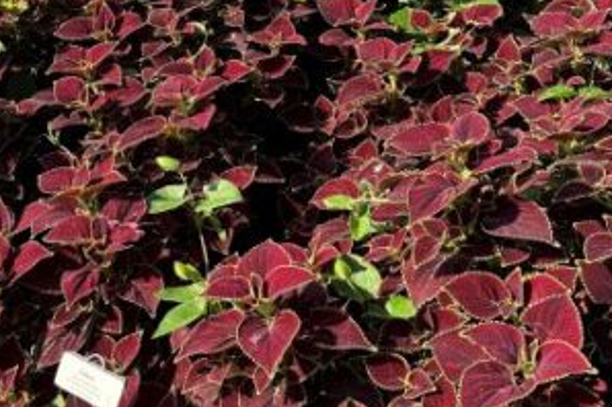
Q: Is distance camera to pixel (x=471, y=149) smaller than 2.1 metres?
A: Yes
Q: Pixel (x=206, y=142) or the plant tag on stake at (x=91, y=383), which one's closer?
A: The plant tag on stake at (x=91, y=383), it seems.
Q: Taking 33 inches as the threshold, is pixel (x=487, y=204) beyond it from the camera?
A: Yes
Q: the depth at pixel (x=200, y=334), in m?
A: Roughly 1.597 metres.
